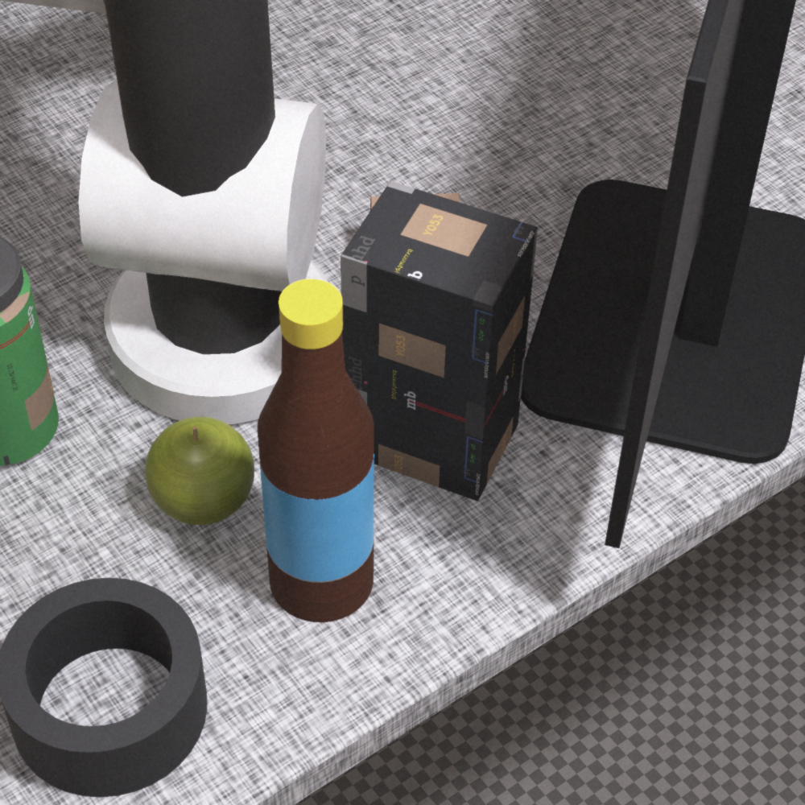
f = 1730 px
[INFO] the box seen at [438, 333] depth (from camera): 36.9 in
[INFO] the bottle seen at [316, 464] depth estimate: 34.3 in
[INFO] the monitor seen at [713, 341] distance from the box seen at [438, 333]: 9.5 in
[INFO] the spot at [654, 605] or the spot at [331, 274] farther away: the spot at [654, 605]
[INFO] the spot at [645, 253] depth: 45.5 in
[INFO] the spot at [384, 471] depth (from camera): 41.3 in
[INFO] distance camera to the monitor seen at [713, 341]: 43.4 in
